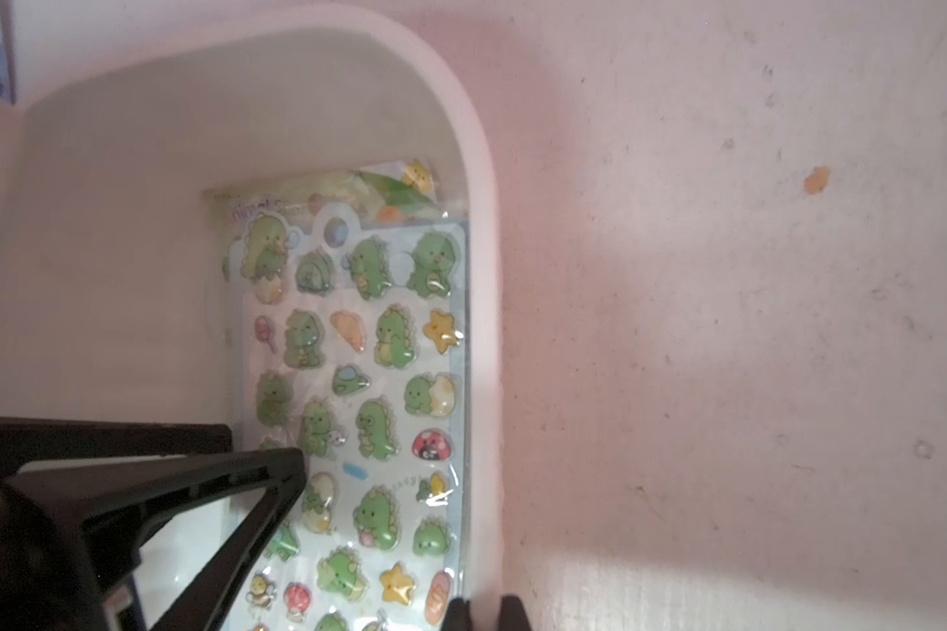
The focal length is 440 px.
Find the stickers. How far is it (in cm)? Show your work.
Location: (363, 422)
Edge pixels: (372, 399), (380, 460)
Apparent size = √((380 − 372)² + (460 − 399)²) = 62 px
Real size ≈ 2.1 cm
Distance from the camera = focal length × real size / apparent size = 440 × 2.1 / 62 = 14.9 cm
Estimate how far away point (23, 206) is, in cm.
14.2
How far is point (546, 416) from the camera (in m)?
0.15
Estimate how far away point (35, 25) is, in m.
0.22
